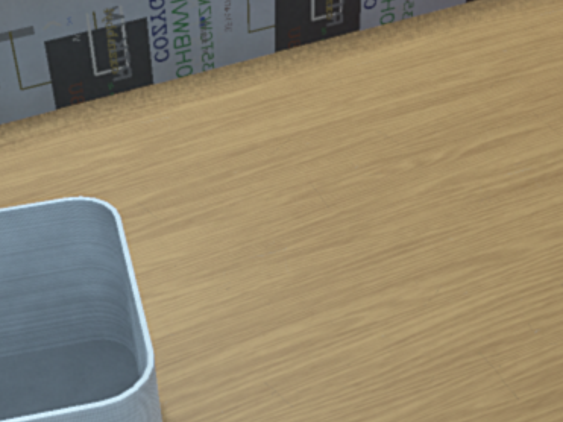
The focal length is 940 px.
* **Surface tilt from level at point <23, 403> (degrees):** 0°
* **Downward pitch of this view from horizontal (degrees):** 36°
